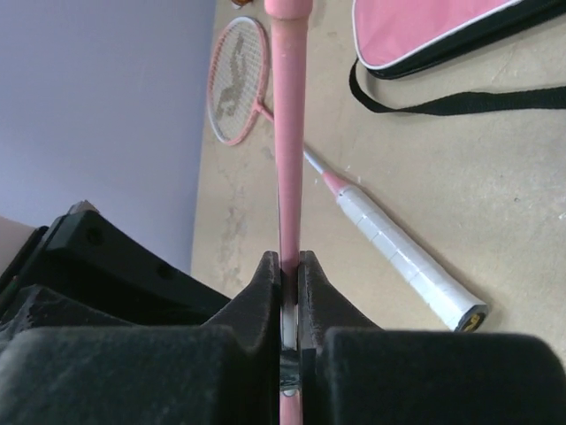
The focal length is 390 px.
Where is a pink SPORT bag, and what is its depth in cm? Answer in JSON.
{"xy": [413, 33], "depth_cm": 29.2}
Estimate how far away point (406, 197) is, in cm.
32.3
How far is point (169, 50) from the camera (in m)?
0.753
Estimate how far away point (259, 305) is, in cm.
9.0
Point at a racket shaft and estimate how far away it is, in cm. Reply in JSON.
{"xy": [450, 300], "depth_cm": 25.4}
